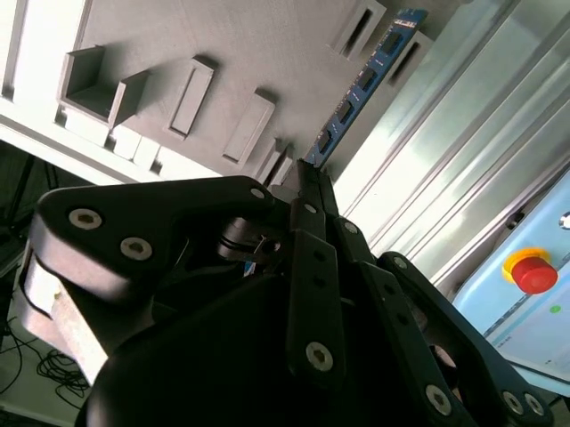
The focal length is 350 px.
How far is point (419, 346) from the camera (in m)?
0.078
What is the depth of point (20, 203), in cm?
103.2
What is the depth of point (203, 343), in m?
0.064
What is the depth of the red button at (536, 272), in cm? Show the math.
True size ≈ 2.8 cm
Edges: (521, 289), (547, 262)
Size in the image = √((547 - 521)² + (289 - 262)²) = 37 px
Distance = focal length × true size / size in the image = 350 × 2.8 / 37 = 26.5 cm
